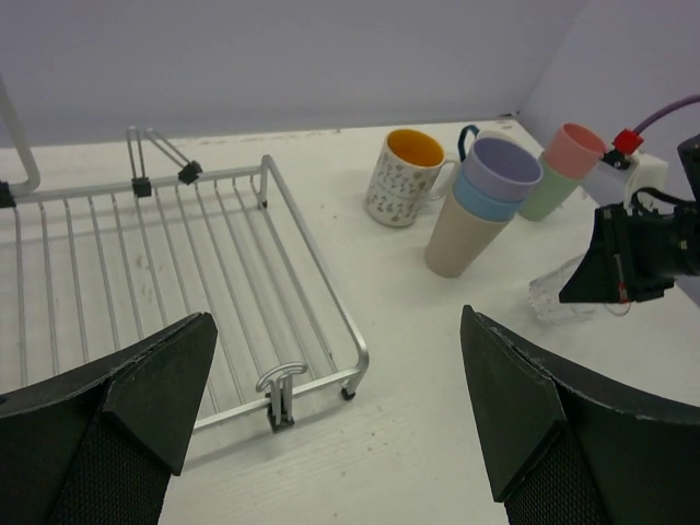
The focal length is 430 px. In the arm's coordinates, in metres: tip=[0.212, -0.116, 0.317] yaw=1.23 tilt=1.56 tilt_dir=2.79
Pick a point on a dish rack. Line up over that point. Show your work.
Dish rack: pixel (105, 263)
Going straight down, the gripper lands at: (270, 517)
Offset right in the image ≈ -0.222 m
Offset up in the image ≈ 0.249 m
Image right, in the arm's axes = (cos(yaw), sin(yaw)) = (cos(1.23), sin(1.23)) = (0.334, 0.942)
Image up, in the arm's axes = (-sin(yaw), cos(yaw)) = (-0.942, 0.334)
Move = offset right × image right + offset up × image up = -0.222 × (0.334, 0.942) + 0.249 × (-0.942, 0.334) = (-0.309, -0.126) m
New position = tip + move = (0.212, -0.116) + (-0.309, -0.126) = (-0.097, -0.242) m
Distance to move = √((-0.309)² + (-0.126)²) = 0.334 m
Already lined up (within 0.02 m)? 0.334 ≥ 0.02, so no
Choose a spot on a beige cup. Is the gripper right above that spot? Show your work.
Beige cup: pixel (463, 235)
Going straight down, the gripper lands at: (270, 517)
Offset right in the image ≈ 0.194 m
Offset up in the image ≈ 0.296 m
Image right, in the arm's axes = (cos(yaw), sin(yaw)) = (cos(1.23), sin(1.23)) = (0.334, 0.942)
Image up, in the arm's axes = (-sin(yaw), cos(yaw)) = (-0.942, 0.334)
Move = offset right × image right + offset up × image up = 0.194 × (0.334, 0.942) + 0.296 × (-0.942, 0.334) = (-0.214, 0.282) m
New position = tip + move = (0.212, -0.116) + (-0.214, 0.282) = (-0.002, 0.166) m
Distance to move = √((-0.214)² + 0.282²) = 0.354 m
Lined up (within 0.02 m)? 0.354 ≥ 0.02, so no
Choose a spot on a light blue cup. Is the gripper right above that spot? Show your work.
Light blue cup: pixel (482, 207)
Going straight down, the gripper lands at: (270, 517)
Offset right in the image ≈ 0.195 m
Offset up in the image ≈ 0.291 m
Image right, in the arm's axes = (cos(yaw), sin(yaw)) = (cos(1.23), sin(1.23)) = (0.334, 0.942)
Image up, in the arm's axes = (-sin(yaw), cos(yaw)) = (-0.942, 0.334)
Move = offset right × image right + offset up × image up = 0.195 × (0.334, 0.942) + 0.291 × (-0.942, 0.334) = (-0.209, 0.281) m
New position = tip + move = (0.212, -0.116) + (-0.209, 0.281) = (0.003, 0.165) m
Distance to move = √((-0.209)² + 0.281²) = 0.350 m
Lined up (within 0.02 m)? 0.350 ≥ 0.02, so no
